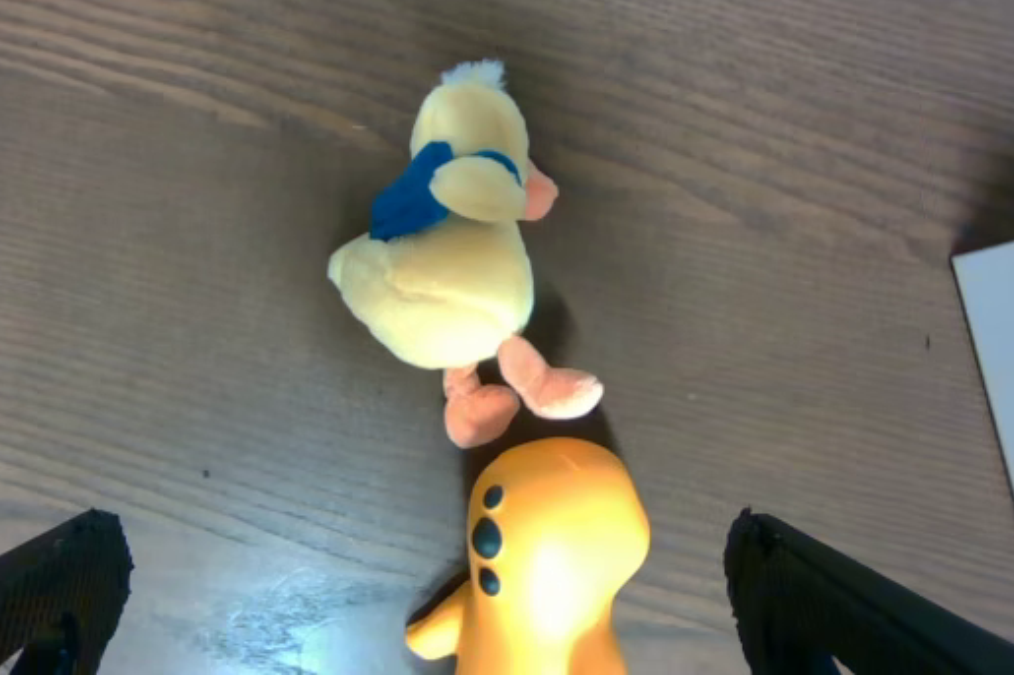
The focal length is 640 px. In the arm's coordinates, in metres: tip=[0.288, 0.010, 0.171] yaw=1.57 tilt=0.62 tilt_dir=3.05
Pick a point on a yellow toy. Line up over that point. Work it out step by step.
Yellow toy: pixel (430, 278)
Spot straight below the gripper: (390, 466)
Gap right in the picture ≈ 0.012 m
Gap up in the picture ≈ 0.068 m
Picture right, in the arm's axes = (cos(yaw), sin(yaw)) = (cos(1.57), sin(1.57)) = (0.001, 1.000)
Picture up, in the arm's axes = (-sin(yaw), cos(yaw)) = (-1.000, 0.001)
Move = gap right × picture right + gap up × picture up = 0.012 × (0.001, 1.000) + 0.068 × (-1.000, 0.001) = (-0.068, 0.012) m
Target = tip + move = (0.288, 0.010) + (-0.068, 0.012) = (0.220, 0.022) m
Length of the move = √((-0.068)² + 0.012²) = 0.069 m
Already lined up (within 0.02 m)? 0.069 ≥ 0.02, so no
